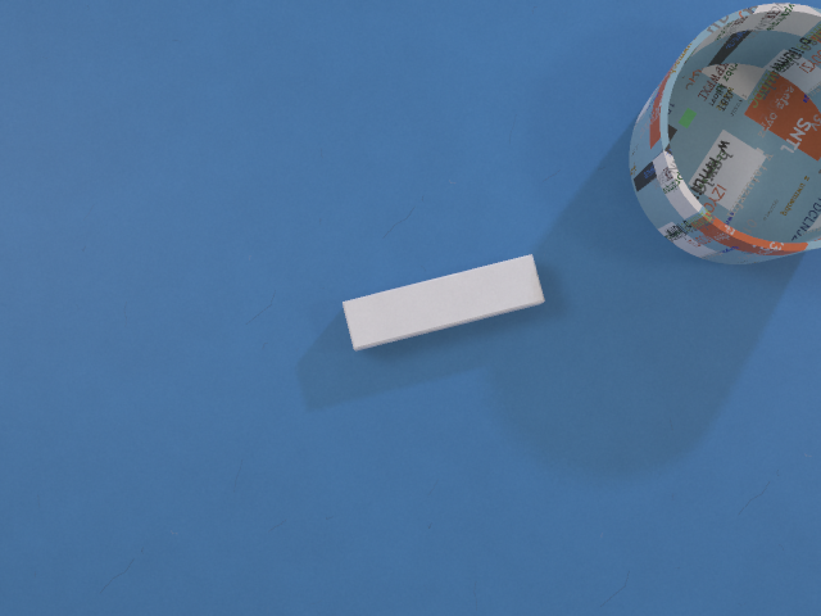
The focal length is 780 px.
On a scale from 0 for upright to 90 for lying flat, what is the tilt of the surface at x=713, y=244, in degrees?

2

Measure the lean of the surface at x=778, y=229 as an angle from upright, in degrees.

90

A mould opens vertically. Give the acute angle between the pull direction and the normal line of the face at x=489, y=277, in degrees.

0

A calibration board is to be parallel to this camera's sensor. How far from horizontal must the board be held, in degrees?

5

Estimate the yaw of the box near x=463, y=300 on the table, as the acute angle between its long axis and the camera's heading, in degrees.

77

